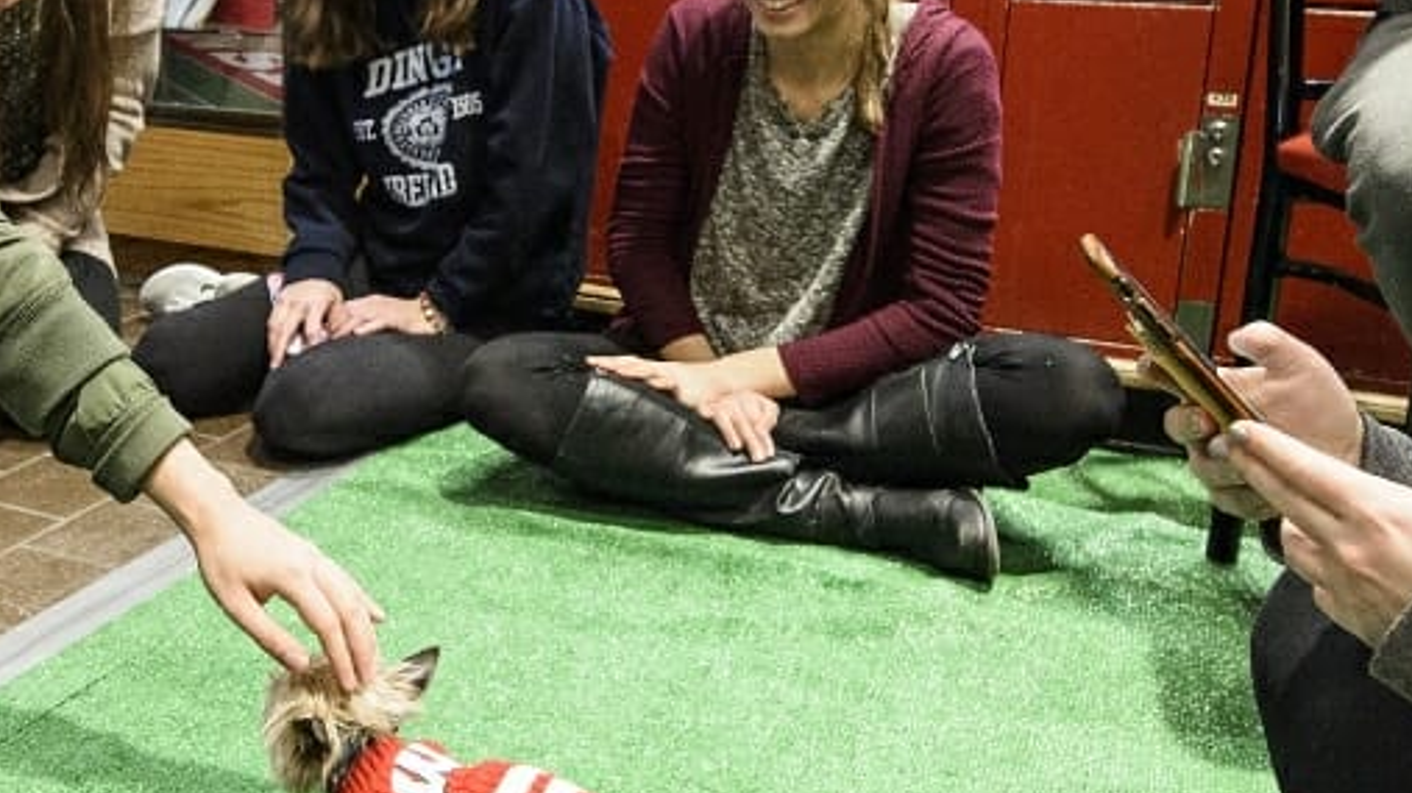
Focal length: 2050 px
The knee-high black boot at <764, 491> lies at a distance from the point at <485, 215> of about 57 cm.
The point at <725, 421> lies at a distance from the point at <1154, 165> of about 78 cm.
Of the point at <1154, 165> and the knee-high black boot at <764, 491>, the lower depth value goes to the knee-high black boot at <764, 491>.
Seen from the camera, the point at <725, 421> lies at a depth of 186 cm.
The image puts the point at <485, 215> at a depth of 226 cm.
